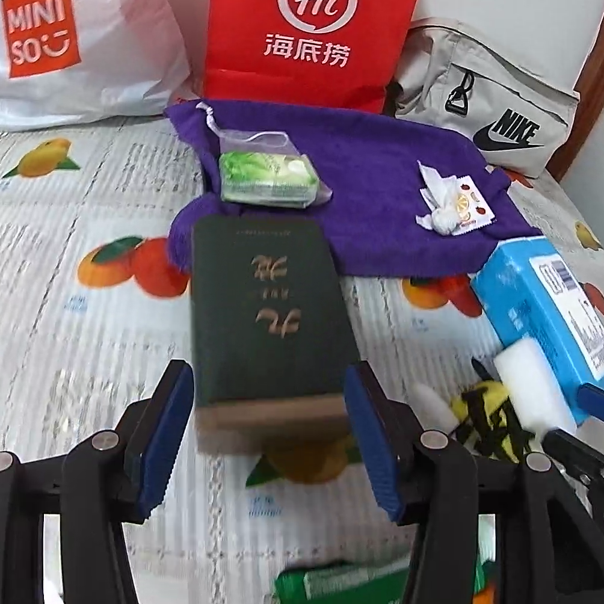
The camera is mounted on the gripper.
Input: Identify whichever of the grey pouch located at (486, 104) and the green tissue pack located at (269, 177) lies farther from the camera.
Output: The grey pouch is farther.
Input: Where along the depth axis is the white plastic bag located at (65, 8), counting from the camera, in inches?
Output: The depth is 8.8in.
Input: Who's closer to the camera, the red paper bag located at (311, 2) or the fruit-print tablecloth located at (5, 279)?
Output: The fruit-print tablecloth, I think.
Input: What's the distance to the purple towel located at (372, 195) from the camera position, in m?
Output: 0.348m from the camera.
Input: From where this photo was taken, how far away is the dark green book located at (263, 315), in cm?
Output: The camera is 17.2cm from the dark green book located at (263, 315).
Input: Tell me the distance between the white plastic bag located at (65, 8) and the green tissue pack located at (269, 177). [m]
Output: Around 0.246m.
